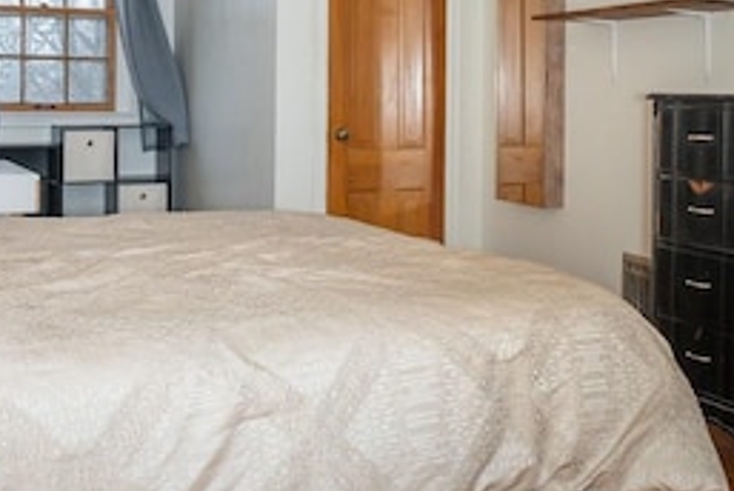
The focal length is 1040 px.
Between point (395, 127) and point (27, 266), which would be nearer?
point (27, 266)

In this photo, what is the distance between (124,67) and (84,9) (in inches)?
16.7

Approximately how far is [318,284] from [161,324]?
0.46 m

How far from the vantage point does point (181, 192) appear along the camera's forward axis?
6209 mm

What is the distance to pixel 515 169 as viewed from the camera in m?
5.02

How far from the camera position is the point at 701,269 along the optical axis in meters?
3.41

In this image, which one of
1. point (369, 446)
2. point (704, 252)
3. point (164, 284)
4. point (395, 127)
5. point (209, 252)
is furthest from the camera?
point (395, 127)

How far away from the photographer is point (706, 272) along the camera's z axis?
3.39 meters

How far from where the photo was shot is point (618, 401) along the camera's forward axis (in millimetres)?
1961

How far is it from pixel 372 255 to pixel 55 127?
4066 millimetres

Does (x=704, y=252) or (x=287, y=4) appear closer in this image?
(x=704, y=252)

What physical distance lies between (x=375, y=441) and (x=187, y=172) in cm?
462

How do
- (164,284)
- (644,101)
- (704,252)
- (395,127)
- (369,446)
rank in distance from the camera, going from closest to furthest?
(369,446)
(164,284)
(704,252)
(644,101)
(395,127)

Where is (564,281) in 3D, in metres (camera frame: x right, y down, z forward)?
(0.40, 0.07, 2.19)

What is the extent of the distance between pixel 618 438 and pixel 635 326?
0.21 meters

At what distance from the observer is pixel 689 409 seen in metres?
2.07

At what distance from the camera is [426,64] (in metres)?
5.21

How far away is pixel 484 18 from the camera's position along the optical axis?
5.25 m

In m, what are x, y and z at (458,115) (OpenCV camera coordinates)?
(0.47, -0.67, 5.31)

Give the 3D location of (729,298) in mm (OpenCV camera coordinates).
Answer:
(1119, 152, 3309)

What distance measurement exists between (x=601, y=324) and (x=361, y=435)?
55 cm

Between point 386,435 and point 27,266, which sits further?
point 27,266

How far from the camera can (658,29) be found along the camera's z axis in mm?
4169
